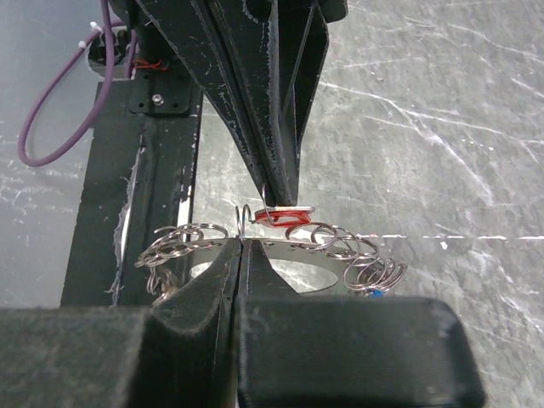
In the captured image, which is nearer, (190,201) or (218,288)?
(218,288)

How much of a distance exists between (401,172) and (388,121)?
2.48 inches

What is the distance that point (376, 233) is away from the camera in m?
0.376

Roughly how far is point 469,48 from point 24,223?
1.815 feet

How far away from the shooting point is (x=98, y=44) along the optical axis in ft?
1.477

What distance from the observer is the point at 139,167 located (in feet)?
1.309

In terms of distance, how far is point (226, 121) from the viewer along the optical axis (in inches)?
5.29

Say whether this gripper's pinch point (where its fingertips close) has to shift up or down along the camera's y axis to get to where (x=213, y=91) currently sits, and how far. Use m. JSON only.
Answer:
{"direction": "up", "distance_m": 0.057}

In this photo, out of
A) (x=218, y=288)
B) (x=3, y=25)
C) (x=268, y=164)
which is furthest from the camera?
(x=3, y=25)

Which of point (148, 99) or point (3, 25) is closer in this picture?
point (148, 99)

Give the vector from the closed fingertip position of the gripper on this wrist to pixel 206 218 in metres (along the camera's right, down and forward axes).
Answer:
(-0.058, -0.003, 0.234)

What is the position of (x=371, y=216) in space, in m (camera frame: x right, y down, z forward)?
(0.102, 0.013, 0.383)

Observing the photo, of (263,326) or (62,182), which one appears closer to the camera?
(263,326)

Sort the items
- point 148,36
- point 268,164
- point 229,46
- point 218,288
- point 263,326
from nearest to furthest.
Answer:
point 263,326 → point 218,288 → point 229,46 → point 268,164 → point 148,36

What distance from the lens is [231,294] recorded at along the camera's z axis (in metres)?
0.089

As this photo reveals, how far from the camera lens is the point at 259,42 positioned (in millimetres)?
114

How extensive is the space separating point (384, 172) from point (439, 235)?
0.084 m

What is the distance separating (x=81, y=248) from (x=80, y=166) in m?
0.095

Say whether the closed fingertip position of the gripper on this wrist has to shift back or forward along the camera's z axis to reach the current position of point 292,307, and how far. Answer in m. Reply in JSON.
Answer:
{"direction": "back", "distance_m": 0.115}

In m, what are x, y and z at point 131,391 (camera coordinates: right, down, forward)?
(-0.012, 0.016, 0.030)

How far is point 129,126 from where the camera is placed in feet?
1.365

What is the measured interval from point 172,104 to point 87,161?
0.375ft

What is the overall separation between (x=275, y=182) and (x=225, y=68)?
4.7cm

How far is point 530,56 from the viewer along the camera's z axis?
45.2cm

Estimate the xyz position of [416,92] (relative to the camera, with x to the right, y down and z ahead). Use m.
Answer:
(0.168, -0.131, 0.435)

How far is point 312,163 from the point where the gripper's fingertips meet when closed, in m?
0.268

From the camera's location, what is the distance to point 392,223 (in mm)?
380
